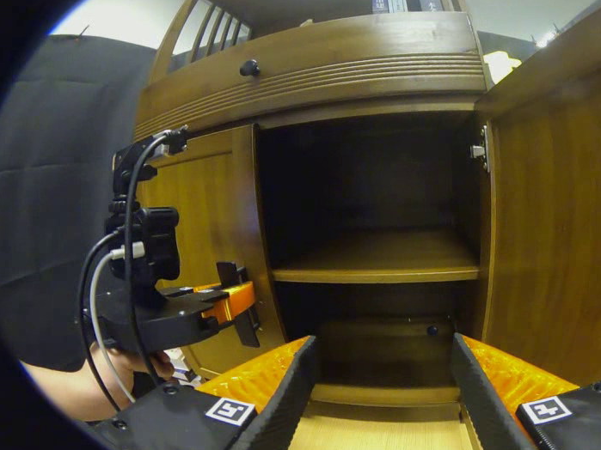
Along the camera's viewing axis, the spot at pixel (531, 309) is 142 millimetres out.
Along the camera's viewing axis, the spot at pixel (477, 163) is 254 millimetres out.
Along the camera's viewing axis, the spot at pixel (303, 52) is 285 millimetres out.
